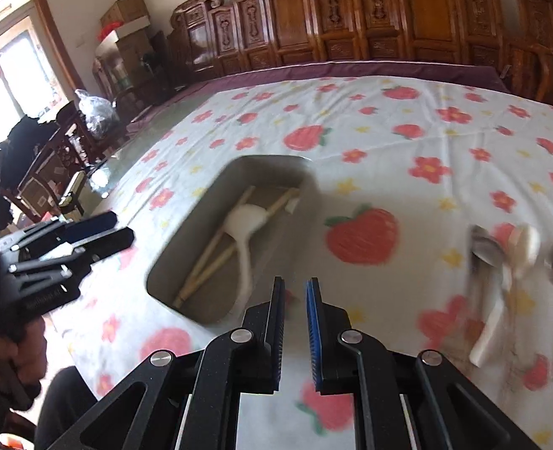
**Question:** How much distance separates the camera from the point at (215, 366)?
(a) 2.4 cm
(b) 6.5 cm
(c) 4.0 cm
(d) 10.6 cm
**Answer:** (b)

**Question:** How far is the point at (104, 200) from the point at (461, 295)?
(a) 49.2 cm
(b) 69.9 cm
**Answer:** (b)

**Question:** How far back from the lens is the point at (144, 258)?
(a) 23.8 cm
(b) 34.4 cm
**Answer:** (b)

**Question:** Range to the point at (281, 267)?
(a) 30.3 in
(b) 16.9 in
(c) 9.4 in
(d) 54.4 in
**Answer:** (c)

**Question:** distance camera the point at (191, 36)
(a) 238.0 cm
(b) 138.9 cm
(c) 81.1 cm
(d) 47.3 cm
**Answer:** (b)

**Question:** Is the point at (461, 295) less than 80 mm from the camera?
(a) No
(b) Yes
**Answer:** (a)

